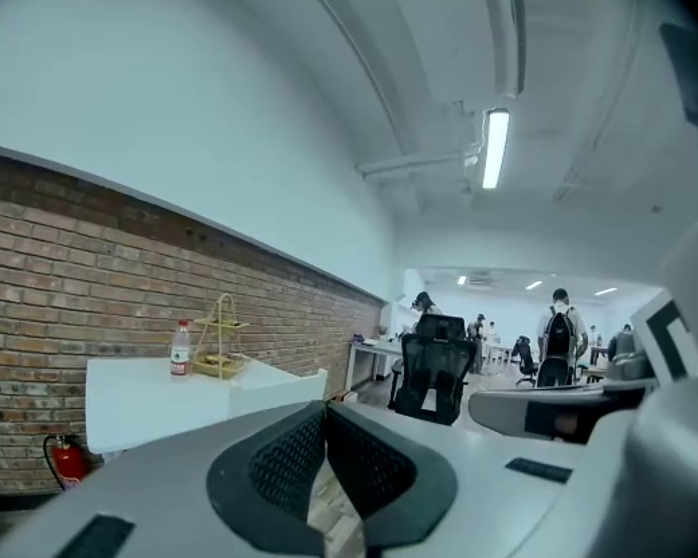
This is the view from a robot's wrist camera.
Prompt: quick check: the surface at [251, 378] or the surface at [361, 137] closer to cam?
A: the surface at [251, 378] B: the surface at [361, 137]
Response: A

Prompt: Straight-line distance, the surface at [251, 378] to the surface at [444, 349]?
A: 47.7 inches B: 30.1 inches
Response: A

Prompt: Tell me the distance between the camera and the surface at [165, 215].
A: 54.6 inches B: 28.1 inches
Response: B

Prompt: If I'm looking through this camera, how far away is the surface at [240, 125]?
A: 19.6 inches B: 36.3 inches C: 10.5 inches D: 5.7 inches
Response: B

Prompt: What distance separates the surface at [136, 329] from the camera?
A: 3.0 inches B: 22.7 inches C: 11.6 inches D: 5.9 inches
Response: B

